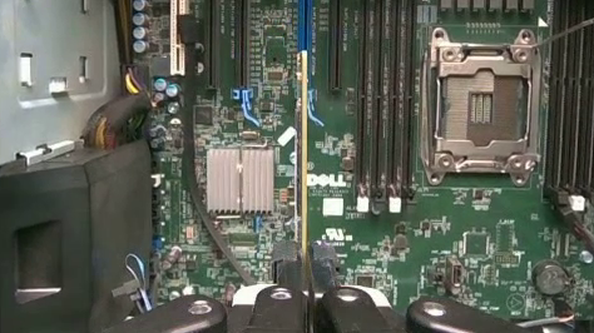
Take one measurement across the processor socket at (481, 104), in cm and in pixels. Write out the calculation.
Physical size: about 8.4 cm
Edges: (480, 171), (482, 43)
Apparent size = sqrt((482 - 480)^2 + (171 - 43)^2) = 128 px
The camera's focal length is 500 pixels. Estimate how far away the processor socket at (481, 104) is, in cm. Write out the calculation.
Depth = focal length * physical size / apparent size = 500 * 8.4 / 128 = 32.8 cm
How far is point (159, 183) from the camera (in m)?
0.337
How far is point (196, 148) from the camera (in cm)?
33.7
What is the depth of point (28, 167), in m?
0.211
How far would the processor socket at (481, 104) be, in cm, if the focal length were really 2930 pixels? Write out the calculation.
Depth = focal length * physical size / apparent size = 2930 * 8.4 / 128 = 192.3 cm
